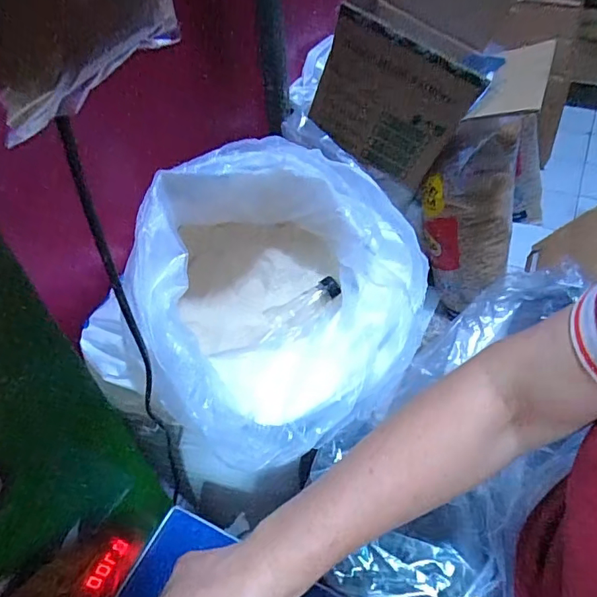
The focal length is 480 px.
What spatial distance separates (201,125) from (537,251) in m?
0.779

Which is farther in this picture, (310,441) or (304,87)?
(304,87)

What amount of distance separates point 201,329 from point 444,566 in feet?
1.451

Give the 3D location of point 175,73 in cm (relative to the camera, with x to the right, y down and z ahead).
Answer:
(-22.8, -41.9, 88.9)

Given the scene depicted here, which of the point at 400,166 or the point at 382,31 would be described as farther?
the point at 400,166

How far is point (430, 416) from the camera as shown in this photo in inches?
12.65

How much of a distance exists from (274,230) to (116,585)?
0.475 meters

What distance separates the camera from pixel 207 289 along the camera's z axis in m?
0.719

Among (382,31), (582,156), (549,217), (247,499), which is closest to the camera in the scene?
(247,499)

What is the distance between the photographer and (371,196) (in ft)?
1.895

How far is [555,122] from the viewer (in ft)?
4.791

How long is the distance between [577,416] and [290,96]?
0.843 meters

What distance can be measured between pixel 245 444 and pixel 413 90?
22.24 inches

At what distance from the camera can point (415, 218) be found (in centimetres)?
99.3

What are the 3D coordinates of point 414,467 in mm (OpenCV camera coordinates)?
(78, 113, 319)

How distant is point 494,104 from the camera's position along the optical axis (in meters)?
0.732

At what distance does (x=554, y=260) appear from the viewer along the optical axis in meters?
0.957

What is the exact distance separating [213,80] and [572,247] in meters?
0.764

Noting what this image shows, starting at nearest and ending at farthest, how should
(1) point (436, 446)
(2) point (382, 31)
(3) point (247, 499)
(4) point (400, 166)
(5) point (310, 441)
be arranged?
1. (1) point (436, 446)
2. (5) point (310, 441)
3. (3) point (247, 499)
4. (2) point (382, 31)
5. (4) point (400, 166)

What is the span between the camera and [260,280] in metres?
0.725

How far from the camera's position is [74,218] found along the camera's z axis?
653 mm

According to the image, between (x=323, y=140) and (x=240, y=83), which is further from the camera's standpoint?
(x=240, y=83)

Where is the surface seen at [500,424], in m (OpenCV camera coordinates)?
(0.134, 0.084, 0.315)
